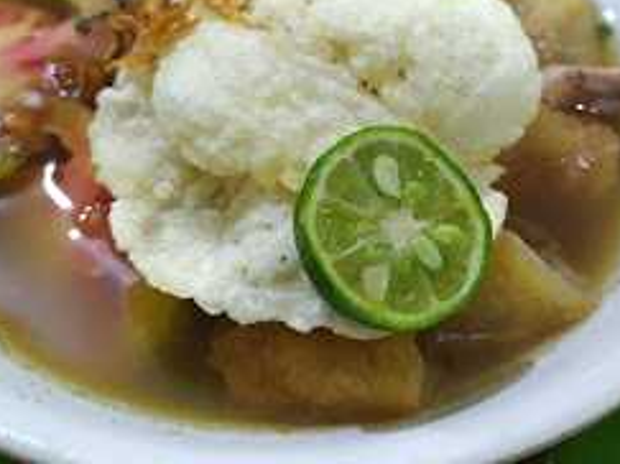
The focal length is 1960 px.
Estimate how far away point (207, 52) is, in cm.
34.3
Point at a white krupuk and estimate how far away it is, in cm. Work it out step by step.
Pixel: (289, 113)
Endpoints: (116, 230), (509, 11)
Size in the image = sqrt((509 - 116)^2 + (230 - 11)^2) = 450 px
Physical size: about 7.9 cm
Depth = focal length * physical size / size in the image = 1960 * 7.9 / 450 = 34.4 cm
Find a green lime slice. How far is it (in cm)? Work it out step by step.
Pixel: (391, 230)
Endpoints: (340, 141), (442, 319)
Size in the image = sqrt((442 - 340)^2 + (319 - 141)^2) = 205 px
Physical size: about 3.4 cm
Depth = focal length * physical size / size in the image = 1960 * 3.4 / 205 = 32.5 cm
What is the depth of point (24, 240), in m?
0.38
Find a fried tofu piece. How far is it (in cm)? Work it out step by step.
Pixel: (320, 373)
Endpoints: (210, 358), (422, 386)
Size in the image = sqrt((422 - 210)^2 + (386 - 358)^2) = 214 px
Physical size: about 3.6 cm
Depth = focal length * physical size / size in the image = 1960 * 3.6 / 214 = 33.0 cm
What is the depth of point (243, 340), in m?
0.34
